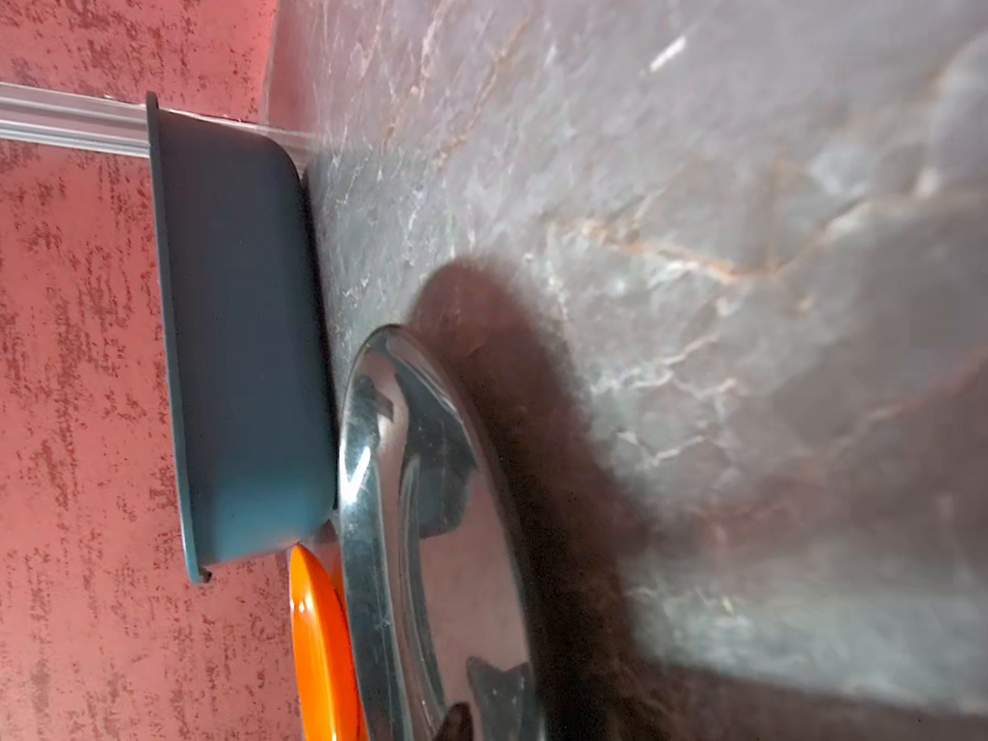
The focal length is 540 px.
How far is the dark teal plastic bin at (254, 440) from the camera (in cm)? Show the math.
True size ≈ 21.2 cm
Edges: (227, 125), (263, 552)
Apparent size = sqrt((263 - 227)^2 + (552 - 125)^2) = 429 px
Depth = focal length * true size / apparent size = 540 * 21.2 / 429 = 26.7 cm
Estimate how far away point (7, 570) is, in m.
0.51
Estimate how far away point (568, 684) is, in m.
0.11
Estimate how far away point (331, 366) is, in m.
0.29
